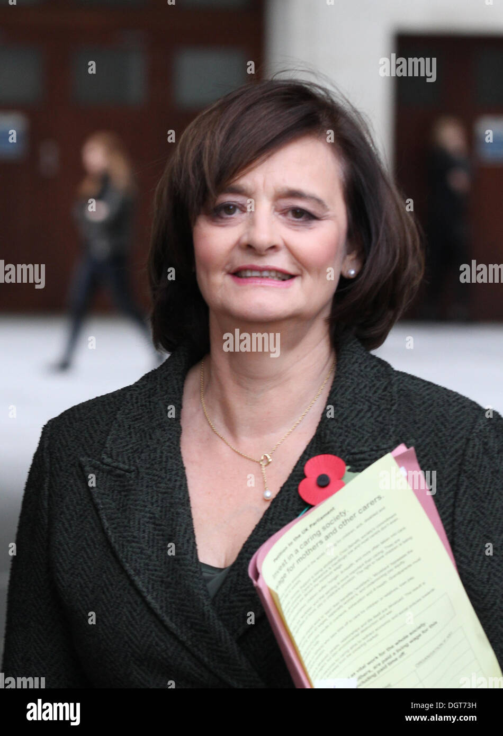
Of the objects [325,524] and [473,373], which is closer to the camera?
[325,524]

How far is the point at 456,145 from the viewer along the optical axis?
25.4m

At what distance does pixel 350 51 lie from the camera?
24.9 meters

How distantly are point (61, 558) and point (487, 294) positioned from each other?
23763 millimetres

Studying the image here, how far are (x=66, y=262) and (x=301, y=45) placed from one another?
16.3ft

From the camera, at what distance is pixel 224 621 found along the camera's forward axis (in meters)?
3.89

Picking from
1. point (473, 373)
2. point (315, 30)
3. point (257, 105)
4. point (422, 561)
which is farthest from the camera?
point (315, 30)

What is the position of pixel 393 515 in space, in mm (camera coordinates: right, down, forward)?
(206, 213, 3363)

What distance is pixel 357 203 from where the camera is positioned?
432 cm

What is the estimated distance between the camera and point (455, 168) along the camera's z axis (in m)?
25.3

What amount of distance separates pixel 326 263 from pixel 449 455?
0.44 m

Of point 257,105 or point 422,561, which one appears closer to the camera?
point 422,561

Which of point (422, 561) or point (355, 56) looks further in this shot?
point (355, 56)

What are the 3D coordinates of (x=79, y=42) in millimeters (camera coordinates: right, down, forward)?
(-2026, -3842, 27406)

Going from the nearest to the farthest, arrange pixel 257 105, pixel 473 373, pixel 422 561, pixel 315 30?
pixel 422 561
pixel 257 105
pixel 473 373
pixel 315 30

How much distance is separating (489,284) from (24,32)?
6333 millimetres

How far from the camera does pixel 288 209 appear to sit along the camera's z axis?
405 centimetres

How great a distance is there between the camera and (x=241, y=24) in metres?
27.6

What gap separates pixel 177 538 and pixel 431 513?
2.25ft

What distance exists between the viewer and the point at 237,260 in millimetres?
4098

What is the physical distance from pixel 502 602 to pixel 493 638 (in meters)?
0.06

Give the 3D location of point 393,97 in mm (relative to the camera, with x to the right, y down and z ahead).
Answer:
(1630, -3110, 26750)

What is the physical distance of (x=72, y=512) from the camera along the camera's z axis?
164 inches
